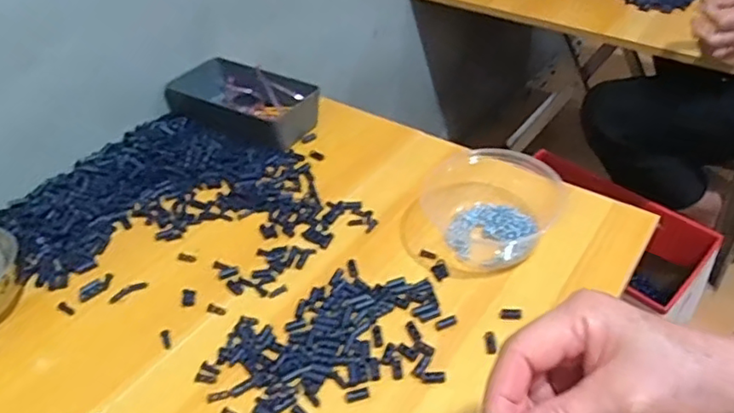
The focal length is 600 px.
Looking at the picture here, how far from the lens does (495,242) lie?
574mm

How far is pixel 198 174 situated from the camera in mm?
704

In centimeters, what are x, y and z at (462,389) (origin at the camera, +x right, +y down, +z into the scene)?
(7.7, 14.3, 47.0)

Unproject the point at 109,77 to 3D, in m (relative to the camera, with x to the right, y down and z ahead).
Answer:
(-0.294, -0.151, 0.737)

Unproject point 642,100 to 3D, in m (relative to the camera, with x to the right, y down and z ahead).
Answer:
(0.468, -0.180, 0.949)

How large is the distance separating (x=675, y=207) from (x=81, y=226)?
924mm

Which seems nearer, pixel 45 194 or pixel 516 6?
pixel 45 194

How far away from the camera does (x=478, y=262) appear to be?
0.562 m

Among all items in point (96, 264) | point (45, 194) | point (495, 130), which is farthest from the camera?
point (495, 130)

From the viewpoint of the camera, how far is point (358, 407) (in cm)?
47.4

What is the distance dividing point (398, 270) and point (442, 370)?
116 millimetres

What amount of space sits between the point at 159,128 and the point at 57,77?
11.5 centimetres

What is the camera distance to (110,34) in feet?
2.371

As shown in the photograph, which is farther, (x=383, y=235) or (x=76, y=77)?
(x=76, y=77)

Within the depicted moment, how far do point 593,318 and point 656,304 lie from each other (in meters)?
0.647

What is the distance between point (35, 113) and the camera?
70.7 cm

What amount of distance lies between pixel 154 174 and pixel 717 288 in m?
1.008

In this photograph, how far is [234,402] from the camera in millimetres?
490

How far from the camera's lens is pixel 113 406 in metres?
0.501

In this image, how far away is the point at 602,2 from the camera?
0.967 m

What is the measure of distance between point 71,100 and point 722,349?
0.697m

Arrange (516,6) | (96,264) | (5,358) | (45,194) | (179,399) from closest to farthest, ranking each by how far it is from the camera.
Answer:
(179,399) < (5,358) < (96,264) < (45,194) < (516,6)
